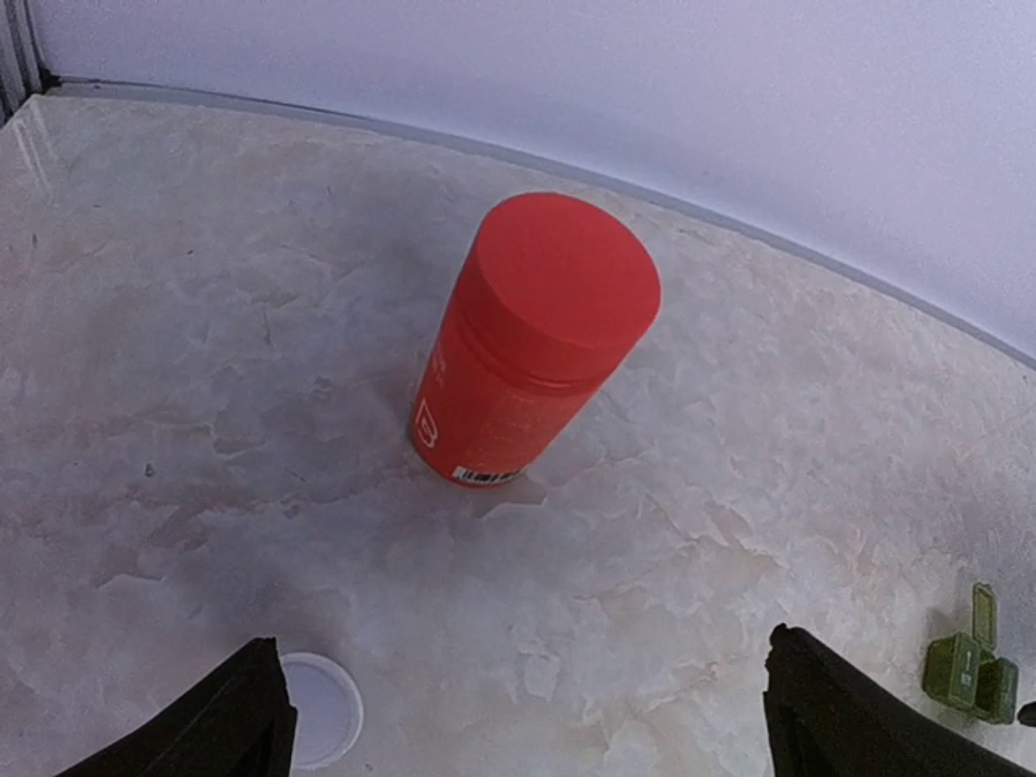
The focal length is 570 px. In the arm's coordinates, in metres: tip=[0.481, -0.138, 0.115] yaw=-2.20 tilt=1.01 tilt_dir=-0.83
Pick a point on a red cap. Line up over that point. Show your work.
Red cap: pixel (559, 290)
Spot straight below the gripper: (432, 680)
Error right in the image ≈ 0.009 m
Error up in the image ≈ 0.087 m
Image right, in the arm's axes = (cos(yaw), sin(yaw)) = (cos(-2.20), sin(-2.20)) = (-0.589, -0.808)
Image up, in the arm's axes = (-sin(yaw), cos(yaw)) = (0.808, -0.589)
Move = error right × image right + error up × image up = 0.009 × (-0.589, -0.808) + 0.087 × (0.808, -0.589) = (0.065, -0.059) m
Target = tip + move = (0.481, -0.138) + (0.065, -0.059) = (0.546, -0.197) m
Length of the move = √(0.065² + (-0.059)²) = 0.088 m
Lined up before moving (within 0.02 m)? 0.088 ≥ 0.02, so no
